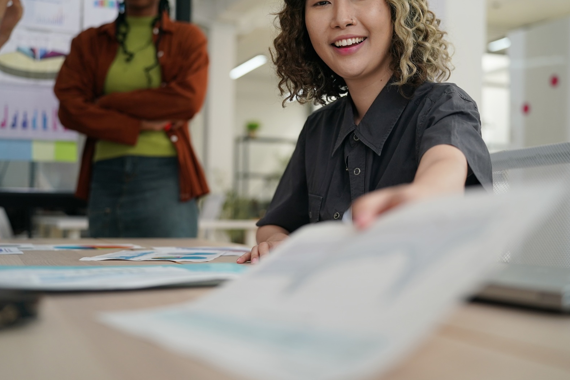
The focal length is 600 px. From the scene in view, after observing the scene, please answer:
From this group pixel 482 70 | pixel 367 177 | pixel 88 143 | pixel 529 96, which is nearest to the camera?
pixel 367 177

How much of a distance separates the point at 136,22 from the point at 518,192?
1.96m

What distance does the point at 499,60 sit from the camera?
31.0 ft

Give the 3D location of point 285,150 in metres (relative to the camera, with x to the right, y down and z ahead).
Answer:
(0.02, -0.92, 13.73)

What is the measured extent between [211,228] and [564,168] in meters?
3.79

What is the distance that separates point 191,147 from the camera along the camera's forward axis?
1955 millimetres

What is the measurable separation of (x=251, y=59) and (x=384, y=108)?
980 centimetres

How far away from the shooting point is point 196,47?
211 cm

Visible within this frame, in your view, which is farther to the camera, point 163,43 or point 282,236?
point 163,43

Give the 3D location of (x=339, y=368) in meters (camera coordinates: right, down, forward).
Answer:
(0.03, 0.08, 0.28)

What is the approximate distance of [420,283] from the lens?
0.32 meters

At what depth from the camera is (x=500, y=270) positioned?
632 mm

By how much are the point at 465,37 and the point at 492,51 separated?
6.53m

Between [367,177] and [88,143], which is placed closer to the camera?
[367,177]

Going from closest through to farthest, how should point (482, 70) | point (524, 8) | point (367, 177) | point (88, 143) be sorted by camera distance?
1. point (367, 177)
2. point (88, 143)
3. point (482, 70)
4. point (524, 8)

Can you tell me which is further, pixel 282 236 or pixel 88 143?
pixel 88 143

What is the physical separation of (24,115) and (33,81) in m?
0.16

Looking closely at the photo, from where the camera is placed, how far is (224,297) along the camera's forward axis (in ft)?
1.42

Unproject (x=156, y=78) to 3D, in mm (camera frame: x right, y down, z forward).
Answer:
(-438, -380, 2038)

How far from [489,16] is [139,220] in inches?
277

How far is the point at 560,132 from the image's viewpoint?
15.7 feet

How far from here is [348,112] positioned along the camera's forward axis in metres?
1.25

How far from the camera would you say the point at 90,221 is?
196cm
